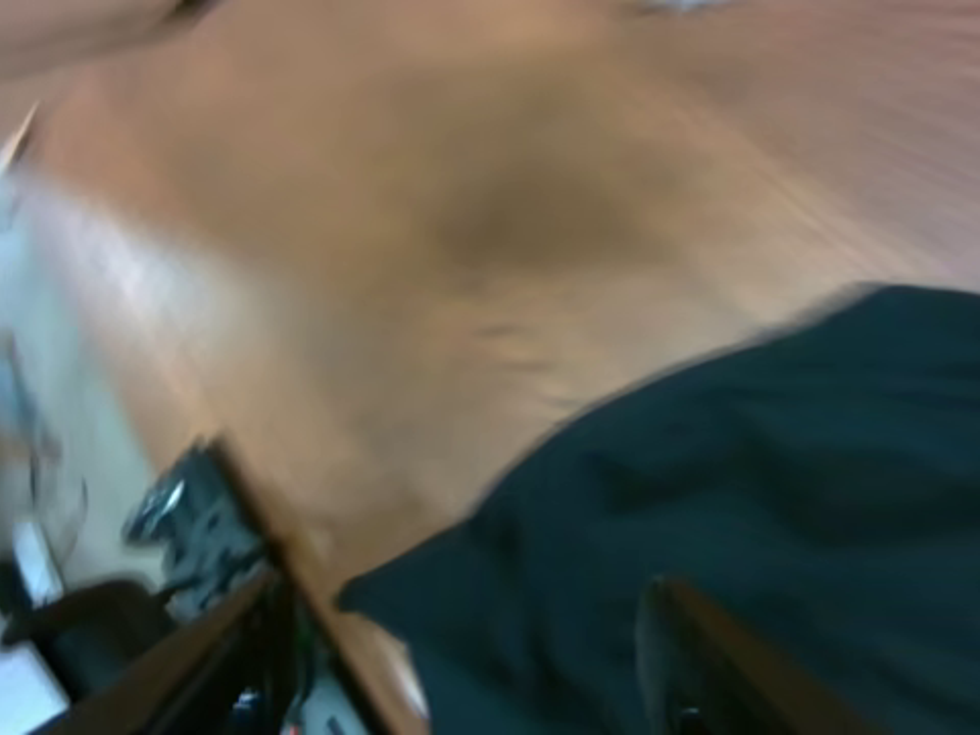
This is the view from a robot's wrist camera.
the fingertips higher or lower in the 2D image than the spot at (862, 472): lower
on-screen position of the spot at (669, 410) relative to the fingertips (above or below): above
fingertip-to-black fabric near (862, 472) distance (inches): 10.8
